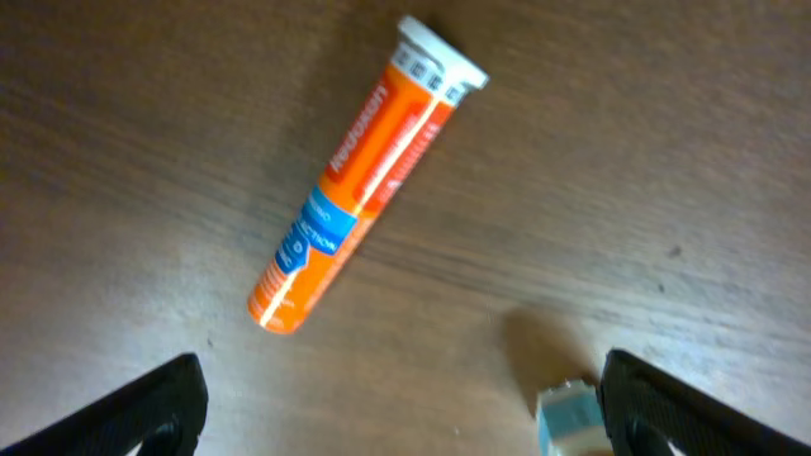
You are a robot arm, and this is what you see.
Q: Would the orange tube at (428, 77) remain out ahead of the end effector after it moves 3.2 centimetres forward?
A: Yes
Q: I need to point straight at the orange tube. How much left/right, how much up/down?
A: The horizontal and vertical correction to target the orange tube is 0.8 centimetres to the right and 5.8 centimetres up.
